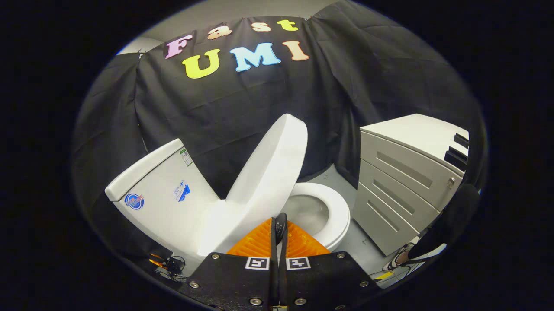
Point column 350, row 98 appears at a camera distance of 0.798m.
Point column 268, row 90 has a depth from the camera of 0.888m.
The distance between the lens and point column 289, row 73 is 0.871m.
The distance from point column 367, row 224 to point column 350, row 98 is 0.878m.
The camera sees point column 320, row 170 at a depth of 1.218m.
Of the pair point column 177, row 105 and point column 367, row 224, the one farther out is point column 177, row 105.
